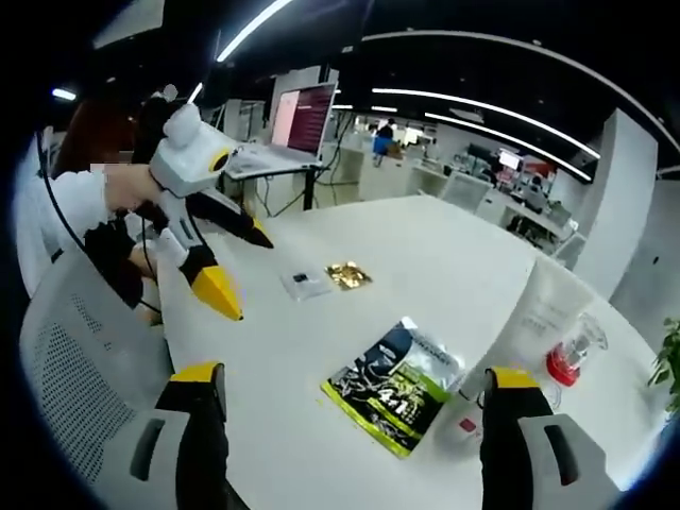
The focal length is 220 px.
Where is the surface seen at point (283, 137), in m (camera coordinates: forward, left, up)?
(0.681, 0.247, 0.453)

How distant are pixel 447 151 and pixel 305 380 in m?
5.502

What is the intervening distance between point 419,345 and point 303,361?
0.149 meters

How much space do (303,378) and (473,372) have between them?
7.01 inches

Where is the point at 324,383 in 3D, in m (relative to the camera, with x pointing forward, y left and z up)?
(0.217, 0.030, -0.127)

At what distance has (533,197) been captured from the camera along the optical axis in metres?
2.331

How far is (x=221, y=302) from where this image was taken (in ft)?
0.486

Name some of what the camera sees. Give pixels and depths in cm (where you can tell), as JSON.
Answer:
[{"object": "laptop", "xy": [292, 128], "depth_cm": 63.0}, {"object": "tube", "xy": [543, 319]}, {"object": "mesh chair", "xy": [75, 361]}]

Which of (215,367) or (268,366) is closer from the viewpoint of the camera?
(215,367)

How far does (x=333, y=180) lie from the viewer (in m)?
3.666

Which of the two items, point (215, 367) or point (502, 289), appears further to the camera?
point (502, 289)

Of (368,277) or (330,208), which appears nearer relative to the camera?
(368,277)

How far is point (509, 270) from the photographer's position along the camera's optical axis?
534 mm

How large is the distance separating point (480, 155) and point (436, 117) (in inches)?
53.83

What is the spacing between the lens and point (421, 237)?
0.597 meters

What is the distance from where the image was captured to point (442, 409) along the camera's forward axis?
19.7 centimetres

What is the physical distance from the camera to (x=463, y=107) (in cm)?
359.2

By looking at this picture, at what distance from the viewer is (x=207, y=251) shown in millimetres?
157
